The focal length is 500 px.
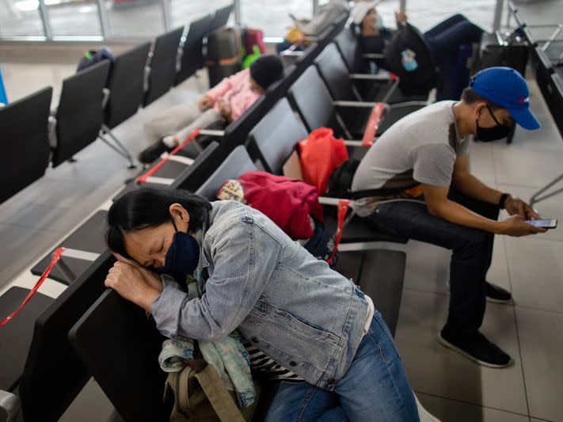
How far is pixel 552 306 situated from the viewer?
2395mm

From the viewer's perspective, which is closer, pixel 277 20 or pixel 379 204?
pixel 379 204

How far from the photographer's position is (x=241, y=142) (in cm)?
231

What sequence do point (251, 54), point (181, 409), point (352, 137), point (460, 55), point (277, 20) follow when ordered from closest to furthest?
1. point (181, 409)
2. point (352, 137)
3. point (460, 55)
4. point (251, 54)
5. point (277, 20)

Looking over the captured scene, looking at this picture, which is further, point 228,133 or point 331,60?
point 331,60

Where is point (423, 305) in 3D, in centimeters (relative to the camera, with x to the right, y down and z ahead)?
(69, 46, 242)

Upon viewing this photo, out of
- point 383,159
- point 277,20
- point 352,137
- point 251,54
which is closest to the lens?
point 383,159

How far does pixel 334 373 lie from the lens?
1.32m

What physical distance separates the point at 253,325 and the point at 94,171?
120 inches

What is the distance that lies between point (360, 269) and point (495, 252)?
1.17 meters

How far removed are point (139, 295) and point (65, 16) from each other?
9948mm

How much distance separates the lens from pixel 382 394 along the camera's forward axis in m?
1.32

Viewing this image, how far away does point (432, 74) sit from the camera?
364 cm

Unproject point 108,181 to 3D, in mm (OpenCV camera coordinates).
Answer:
(-1298, -219, 3788)

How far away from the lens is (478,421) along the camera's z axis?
6.08ft

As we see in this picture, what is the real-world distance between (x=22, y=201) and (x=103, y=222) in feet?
5.72

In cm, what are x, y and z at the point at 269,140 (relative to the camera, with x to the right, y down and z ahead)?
(-5, -32, 230)

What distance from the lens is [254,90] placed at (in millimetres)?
2976

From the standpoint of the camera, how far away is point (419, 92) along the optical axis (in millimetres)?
3771

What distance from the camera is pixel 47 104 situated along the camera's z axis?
110 inches

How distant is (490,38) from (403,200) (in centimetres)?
245

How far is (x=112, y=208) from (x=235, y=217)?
29 cm

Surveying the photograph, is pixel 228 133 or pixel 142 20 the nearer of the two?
pixel 228 133
